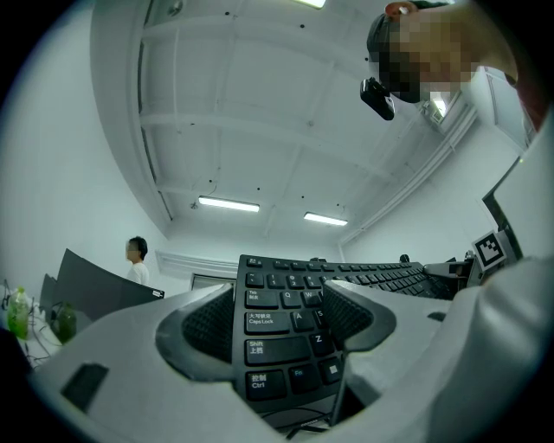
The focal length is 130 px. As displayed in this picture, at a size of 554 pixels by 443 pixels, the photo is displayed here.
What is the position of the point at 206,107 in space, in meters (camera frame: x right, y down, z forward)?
(-1.132, -1.789, 1.540)

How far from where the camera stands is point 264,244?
3680mm

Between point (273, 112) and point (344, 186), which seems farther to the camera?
point (344, 186)

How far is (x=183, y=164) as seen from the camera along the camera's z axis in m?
2.268

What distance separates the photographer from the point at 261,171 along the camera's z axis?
260.5 cm

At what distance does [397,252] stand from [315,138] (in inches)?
124.22

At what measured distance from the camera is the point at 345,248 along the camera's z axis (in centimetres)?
418.7

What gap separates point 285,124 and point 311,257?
11.373 feet

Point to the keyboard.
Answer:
(277,338)

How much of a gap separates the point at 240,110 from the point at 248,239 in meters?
3.023

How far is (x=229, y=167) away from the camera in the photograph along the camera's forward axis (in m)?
2.464

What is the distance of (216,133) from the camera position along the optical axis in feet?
6.250

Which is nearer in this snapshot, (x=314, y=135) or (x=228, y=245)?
(x=314, y=135)

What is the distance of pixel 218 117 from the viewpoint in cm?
158.0

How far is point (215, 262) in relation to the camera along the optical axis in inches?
113.63

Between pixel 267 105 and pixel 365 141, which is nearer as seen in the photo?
pixel 267 105

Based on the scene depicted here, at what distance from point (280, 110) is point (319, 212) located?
100.12 inches

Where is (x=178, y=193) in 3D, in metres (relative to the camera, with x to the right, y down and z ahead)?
(-2.506, -0.681, 2.822)
